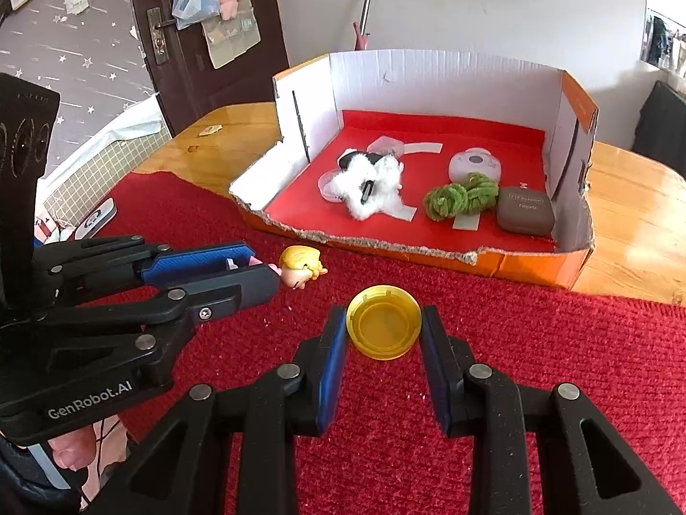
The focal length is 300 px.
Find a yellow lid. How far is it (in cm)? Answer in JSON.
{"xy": [382, 317], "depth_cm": 11.9}
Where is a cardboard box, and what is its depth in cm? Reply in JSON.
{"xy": [484, 87], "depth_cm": 28.2}
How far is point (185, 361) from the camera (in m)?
0.168
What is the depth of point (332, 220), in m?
0.250
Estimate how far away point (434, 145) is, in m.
0.329
